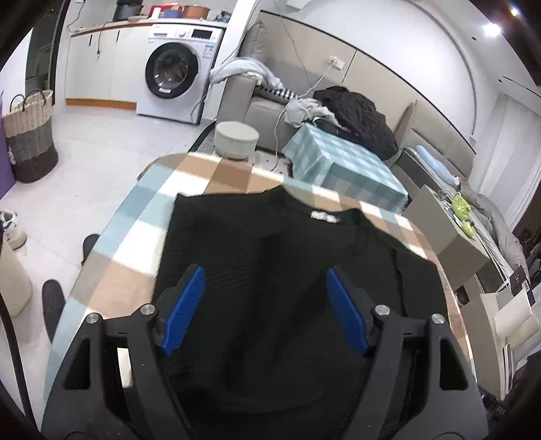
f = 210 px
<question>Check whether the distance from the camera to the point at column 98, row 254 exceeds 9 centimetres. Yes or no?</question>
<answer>yes</answer>
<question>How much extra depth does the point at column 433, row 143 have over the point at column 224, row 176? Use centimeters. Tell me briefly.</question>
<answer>The point at column 433, row 143 is farther by 206.3 centimetres.</answer>
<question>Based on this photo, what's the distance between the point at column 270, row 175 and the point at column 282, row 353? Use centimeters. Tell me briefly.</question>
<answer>I'd say 34.8 centimetres.</answer>
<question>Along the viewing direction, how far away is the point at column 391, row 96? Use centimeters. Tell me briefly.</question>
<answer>It's roughly 216.1 centimetres from the lens.</answer>
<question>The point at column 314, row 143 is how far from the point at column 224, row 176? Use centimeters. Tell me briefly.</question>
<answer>About 86.3 centimetres apart.</answer>
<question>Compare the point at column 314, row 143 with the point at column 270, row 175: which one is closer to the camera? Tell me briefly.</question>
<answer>The nearer one is the point at column 270, row 175.</answer>
